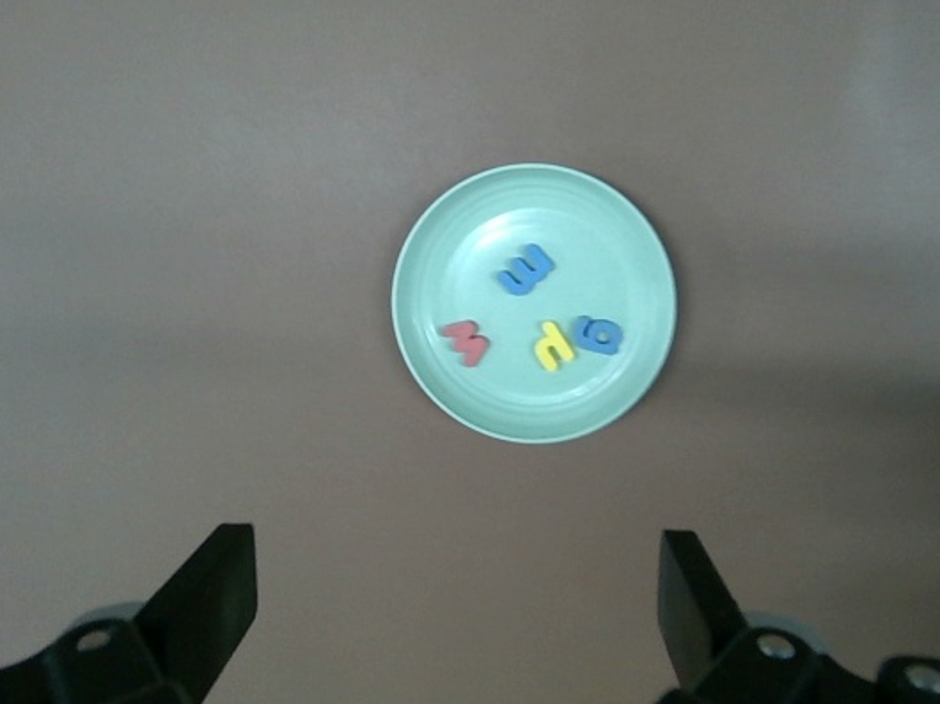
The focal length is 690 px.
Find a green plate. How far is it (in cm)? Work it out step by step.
Pixel: (612, 273)
Opposite edges: (392, 303), (674, 303)
Apparent span = 674 - 392 = 282 px
True span: about 20.0 cm
Depth = focal length * true span / apparent span = 690 * 20.0 / 282 = 48.9 cm
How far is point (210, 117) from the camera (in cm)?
52.0
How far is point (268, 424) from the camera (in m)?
0.552
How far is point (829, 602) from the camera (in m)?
0.520
